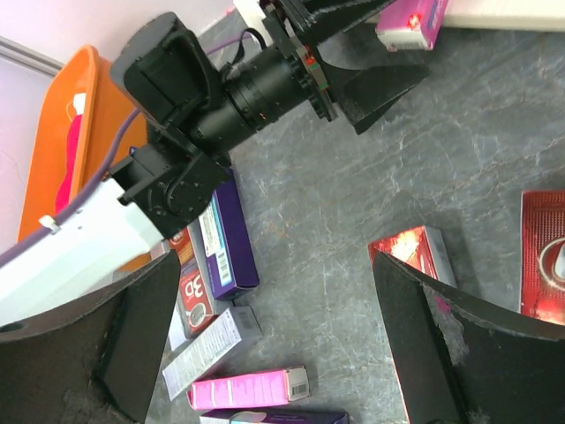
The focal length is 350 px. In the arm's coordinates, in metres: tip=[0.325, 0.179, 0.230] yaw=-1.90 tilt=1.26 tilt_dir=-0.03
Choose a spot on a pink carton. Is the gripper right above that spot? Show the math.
Pink carton: at (277, 388)
Going straight down, the gripper lands at: (438, 285)
Error right in the image ≈ -0.158 m
Error up in the image ≈ -0.096 m
Image right, in the arm's axes = (cos(yaw), sin(yaw)) = (cos(-1.90), sin(-1.90)) = (-0.323, -0.946)
Image up, in the arm's axes = (-sin(yaw), cos(yaw)) = (0.946, -0.323)
Move = error right × image right + error up × image up = -0.158 × (-0.323, -0.946) + (-0.096) × (0.946, -0.323) = (-0.040, 0.180) m
Target = tip + move = (0.325, 0.179) + (-0.040, 0.180) = (0.285, 0.359) m
Length of the move = √((-0.040)² + 0.180²) = 0.184 m
Lined up (within 0.02 m)? 0.184 ≥ 0.02, so no
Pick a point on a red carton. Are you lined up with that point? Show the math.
Red carton: at (418, 246)
Going straight down, the gripper lands at: (438, 285)
Error right in the image ≈ 0.002 m
Error up in the image ≈ 0.028 m
Image right, in the arm's axes = (cos(yaw), sin(yaw)) = (cos(-1.90), sin(-1.90)) = (-0.323, -0.946)
Image up, in the arm's axes = (-sin(yaw), cos(yaw)) = (0.946, -0.323)
Move = error right × image right + error up × image up = 0.002 × (-0.323, -0.946) + 0.028 × (0.946, -0.323) = (0.026, -0.011) m
Target = tip + move = (0.325, 0.179) + (0.026, -0.011) = (0.351, 0.168) m
Length of the move = √(0.026² + (-0.011)²) = 0.028 m
Lined up (within 0.02 m)? 0.028 ≥ 0.02, so no
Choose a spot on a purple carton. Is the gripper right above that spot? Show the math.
Purple carton: at (218, 234)
Going straight down, the gripper lands at: (438, 285)
Error right in the image ≈ -0.255 m
Error up in the image ≈ 0.077 m
Image right, in the arm's axes = (cos(yaw), sin(yaw)) = (cos(-1.90), sin(-1.90)) = (-0.323, -0.946)
Image up, in the arm's axes = (-sin(yaw), cos(yaw)) = (0.946, -0.323)
Move = error right × image right + error up × image up = -0.255 × (-0.323, -0.946) + 0.077 × (0.946, -0.323) = (0.155, 0.216) m
Target = tip + move = (0.325, 0.179) + (0.155, 0.216) = (0.480, 0.395) m
Length of the move = √(0.155² + 0.216²) = 0.266 m
Lined up (within 0.02 m)? 0.266 ≥ 0.02, so no
